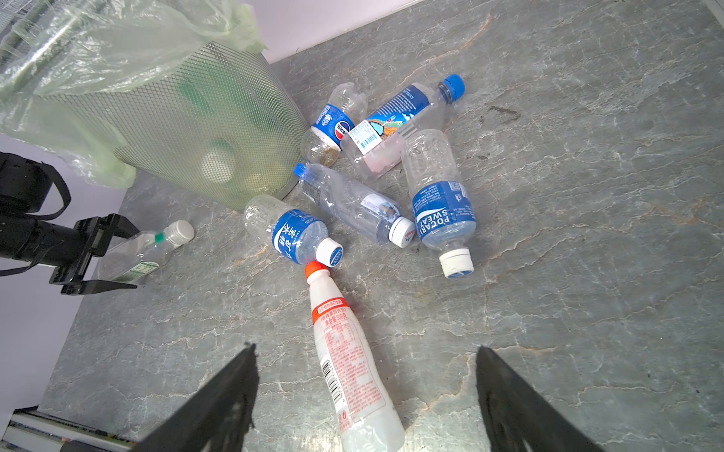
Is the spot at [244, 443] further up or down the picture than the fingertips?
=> In the picture, the spot at [244, 443] appears further down.
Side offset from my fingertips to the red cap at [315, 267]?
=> It comes to 6 centimeters left.
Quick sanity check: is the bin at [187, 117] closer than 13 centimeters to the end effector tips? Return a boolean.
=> False
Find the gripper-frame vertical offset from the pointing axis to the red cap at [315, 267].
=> Move the gripper 12 centimeters down.
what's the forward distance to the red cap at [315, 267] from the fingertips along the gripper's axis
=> Around 21 centimeters forward.
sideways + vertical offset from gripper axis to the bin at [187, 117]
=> You'd move 19 centimeters left and 5 centimeters up.
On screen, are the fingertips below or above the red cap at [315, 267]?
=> In the picture, the fingertips are below the red cap at [315, 267].
